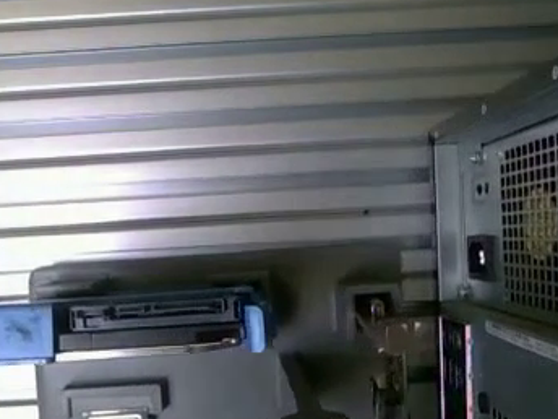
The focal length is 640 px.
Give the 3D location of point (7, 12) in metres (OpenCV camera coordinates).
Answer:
(-0.158, -0.114, 0.374)

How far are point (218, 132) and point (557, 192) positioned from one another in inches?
7.47

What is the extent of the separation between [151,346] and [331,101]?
0.212 meters

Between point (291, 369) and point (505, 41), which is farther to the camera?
point (505, 41)

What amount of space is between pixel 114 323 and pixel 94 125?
0.185 meters

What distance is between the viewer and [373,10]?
1.268 ft

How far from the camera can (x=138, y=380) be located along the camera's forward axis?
14.17 inches

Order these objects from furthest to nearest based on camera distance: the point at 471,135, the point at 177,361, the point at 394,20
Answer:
the point at 394,20
the point at 177,361
the point at 471,135

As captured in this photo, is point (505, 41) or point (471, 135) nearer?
point (471, 135)

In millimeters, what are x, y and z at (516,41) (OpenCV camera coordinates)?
(138, -97, 391)

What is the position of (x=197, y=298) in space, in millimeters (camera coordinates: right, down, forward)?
(-29, 32, 226)

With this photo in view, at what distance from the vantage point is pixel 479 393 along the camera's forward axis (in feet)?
1.030

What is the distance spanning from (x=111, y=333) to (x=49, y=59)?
0.217m

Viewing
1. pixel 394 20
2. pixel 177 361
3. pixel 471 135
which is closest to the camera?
pixel 471 135

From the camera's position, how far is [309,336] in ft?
1.213

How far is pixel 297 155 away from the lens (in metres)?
0.381

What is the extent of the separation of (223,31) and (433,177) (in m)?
0.149

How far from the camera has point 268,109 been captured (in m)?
0.381

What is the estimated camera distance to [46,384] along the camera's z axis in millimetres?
358

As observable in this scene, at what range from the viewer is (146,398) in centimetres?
35.3

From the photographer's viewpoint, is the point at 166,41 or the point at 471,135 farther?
the point at 166,41

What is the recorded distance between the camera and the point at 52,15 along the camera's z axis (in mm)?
375

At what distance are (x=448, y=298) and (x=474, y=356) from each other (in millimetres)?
56
